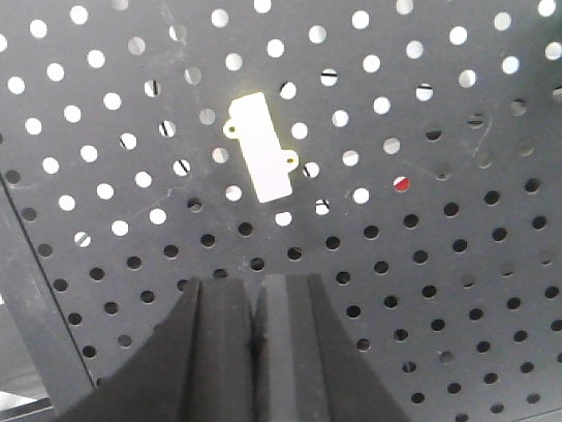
the small white rectangular plastic tag near (x=262, y=150) observed depth = 0.177 m.
pixel (x=342, y=126) observed depth = 0.188 m.
pixel (x=272, y=353) depth from viewpoint = 0.087 m.
pixel (x=487, y=220) camera range = 0.202 m.
pixel (x=531, y=410) depth value = 0.234 m.
pixel (x=402, y=159) camera range = 0.193 m.
viewer distance to pixel (x=283, y=176) = 0.178 m.
depth to pixel (x=121, y=153) = 0.187 m.
